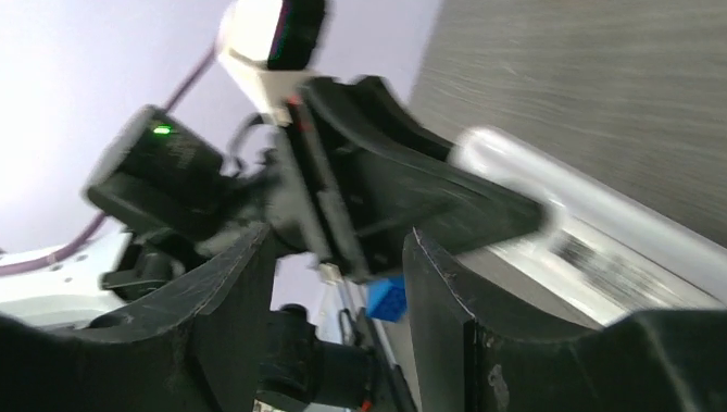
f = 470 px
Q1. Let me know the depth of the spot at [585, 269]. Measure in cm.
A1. about 19 cm

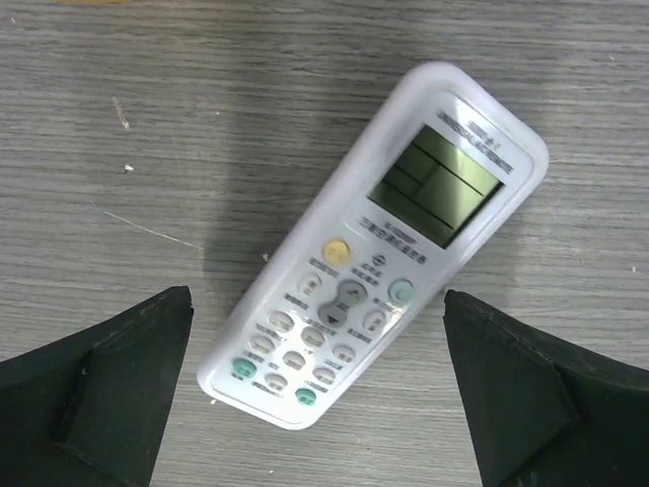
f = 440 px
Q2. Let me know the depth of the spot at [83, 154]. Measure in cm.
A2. about 15 cm

